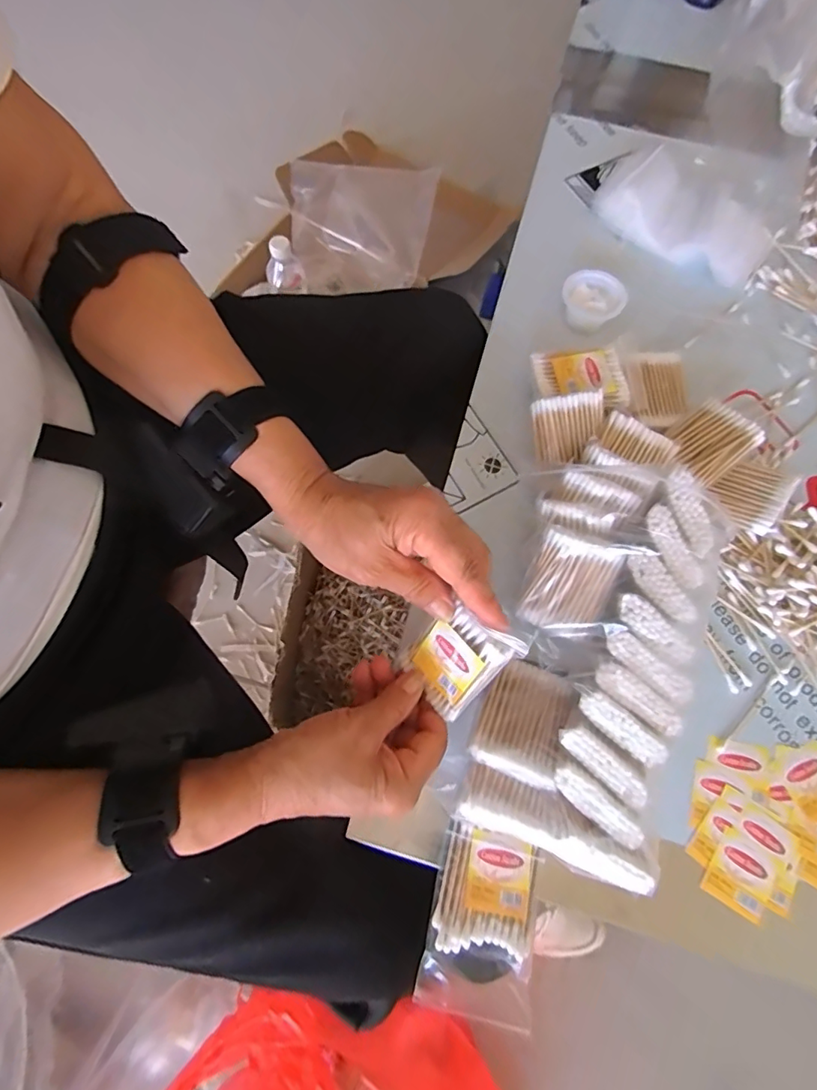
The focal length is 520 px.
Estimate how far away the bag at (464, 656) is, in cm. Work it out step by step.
Edge pixels: (443, 718), (532, 635)
Real span ≈ 7.4 cm
Span in pixels = √((532 − 443)² + (718 − 635)²) = 122 px
Depth = focal length × real span / span in pixels = 520 × 7.4 / 122 = 31.5 cm
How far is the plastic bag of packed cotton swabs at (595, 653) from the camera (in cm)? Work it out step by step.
Edge pixels: (624, 460), (544, 851)
Real span ≈ 26.5 cm
Span in pixels = √((624 − 544)² + (851 − 460)²) = 399 px
Depth = focal length × real span / span in pixels = 520 × 26.5 / 399 = 34.5 cm
